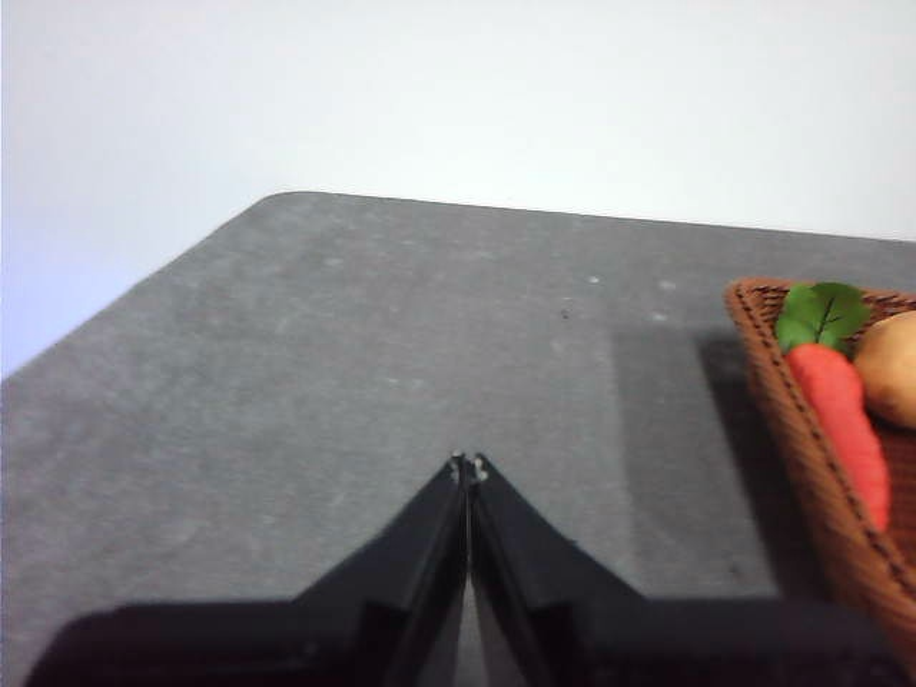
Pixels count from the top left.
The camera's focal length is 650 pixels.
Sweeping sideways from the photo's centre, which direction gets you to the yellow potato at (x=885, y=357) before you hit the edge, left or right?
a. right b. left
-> a
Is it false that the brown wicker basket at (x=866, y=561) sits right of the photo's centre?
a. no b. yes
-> a
